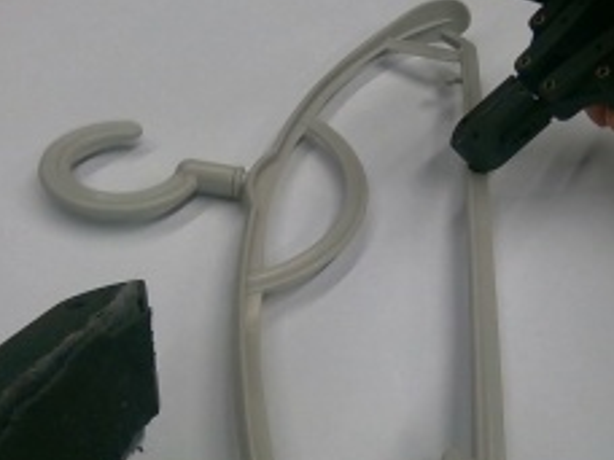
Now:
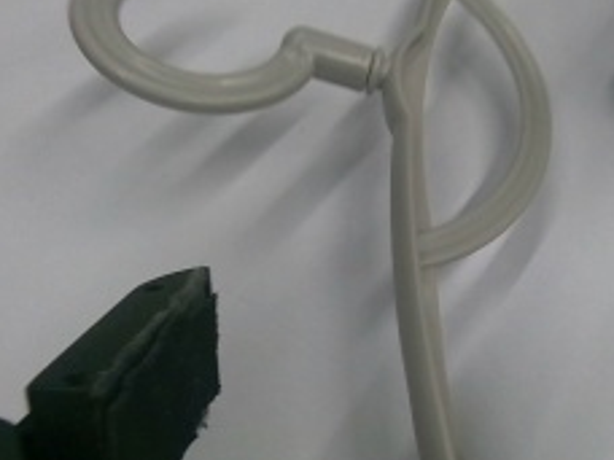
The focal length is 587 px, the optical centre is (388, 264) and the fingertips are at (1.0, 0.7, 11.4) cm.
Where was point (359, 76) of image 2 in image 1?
[226, 185]
